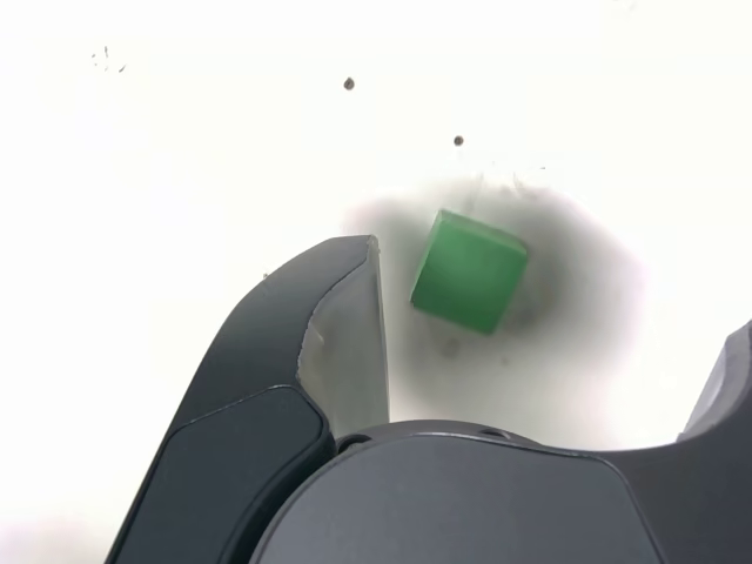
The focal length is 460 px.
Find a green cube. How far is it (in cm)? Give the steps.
Position in the image: (468, 270)
Edge pixels: (425, 257), (513, 290)
Size in pixels = √((513 − 425)² + (290 − 257)²) = 94 px
Physical size ≈ 4.1 cm
Depth = focal length × physical size ÷ size in pixels = 460 × 4.1 ÷ 94 = 20.1 cm
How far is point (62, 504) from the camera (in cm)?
32.7
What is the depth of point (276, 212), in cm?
24.1
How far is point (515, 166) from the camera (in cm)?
21.8
